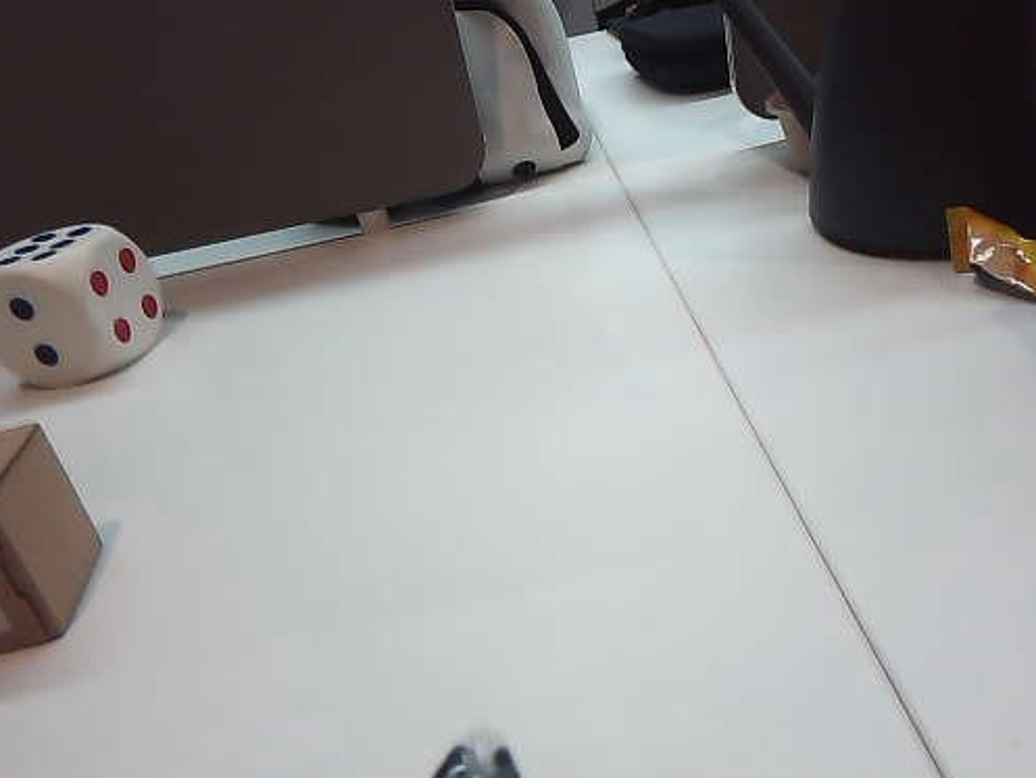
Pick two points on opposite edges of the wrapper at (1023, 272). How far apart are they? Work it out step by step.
Physical span ≈ 3.0 cm
Opposite edges: (1017, 297), (1033, 241)
Span in the image = sqrt((1033 - 1017)^2 + (297 - 241)^2) = 58 px
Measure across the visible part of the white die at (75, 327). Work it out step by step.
Physical span ≈ 10.6 cm
Opposite edges: (44, 232), (93, 380)
Span in the image = sqrt((93 - 44)^2 + (380 - 232)^2) = 156 px
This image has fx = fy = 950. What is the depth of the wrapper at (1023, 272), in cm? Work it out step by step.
Distance = focal length * physical span / span in the image = 950 * 3.0 / 58 = 49.1 cm
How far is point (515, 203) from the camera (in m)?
0.76
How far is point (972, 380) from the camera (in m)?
0.41
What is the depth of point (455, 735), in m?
0.30
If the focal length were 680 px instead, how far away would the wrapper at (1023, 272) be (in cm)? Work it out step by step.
Distance = focal length * physical span / span in the image = 680 * 3.0 / 58 = 35.2 cm
